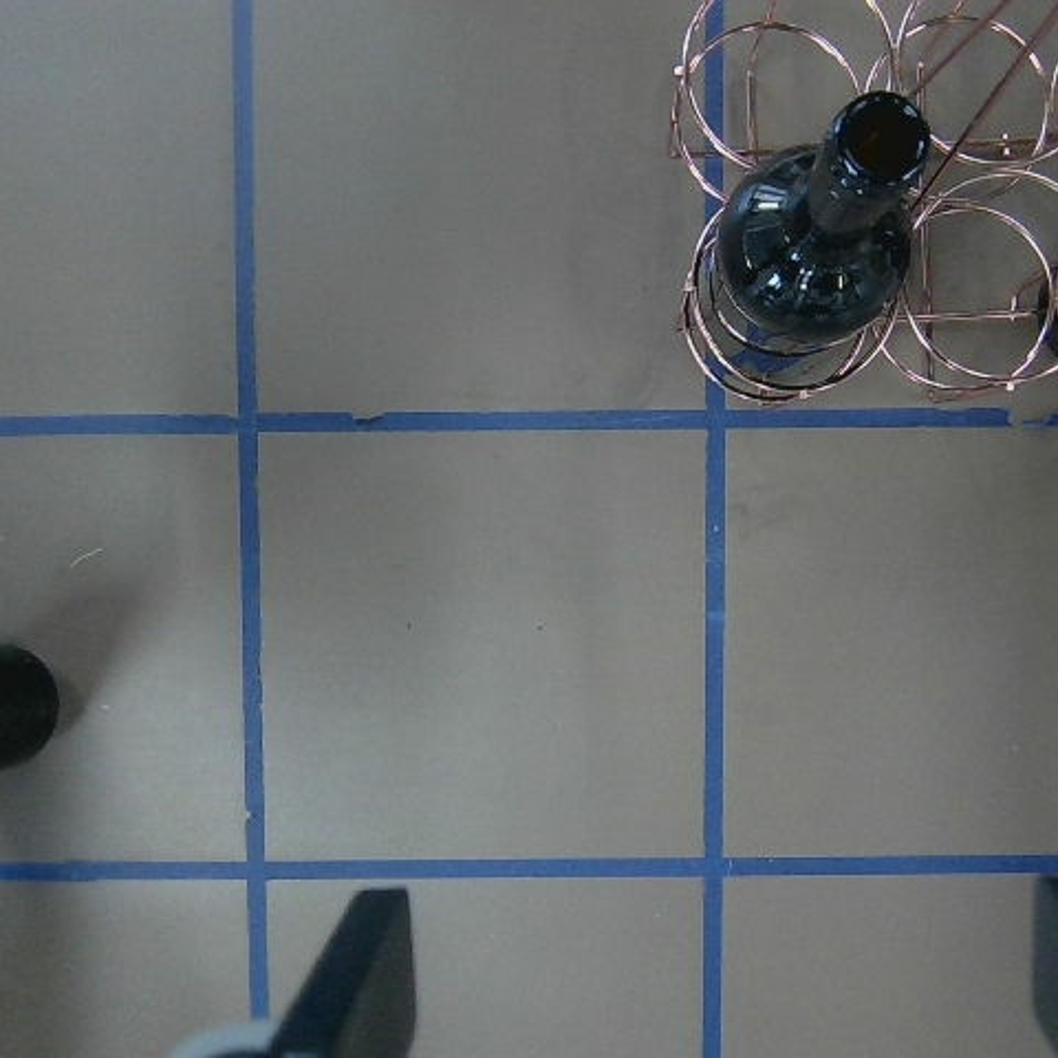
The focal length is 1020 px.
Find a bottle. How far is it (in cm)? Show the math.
Location: (814, 230)
Endpoints: (787, 151), (889, 298)
Apparent size = √((889 − 787)² + (298 − 151)²) = 179 px
True size ≈ 6.4 cm
Depth = focal length × true size / apparent size = 1020 × 6.4 / 179 = 36.5 cm
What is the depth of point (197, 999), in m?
0.549
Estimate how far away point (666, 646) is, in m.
0.540
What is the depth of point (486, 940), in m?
0.548
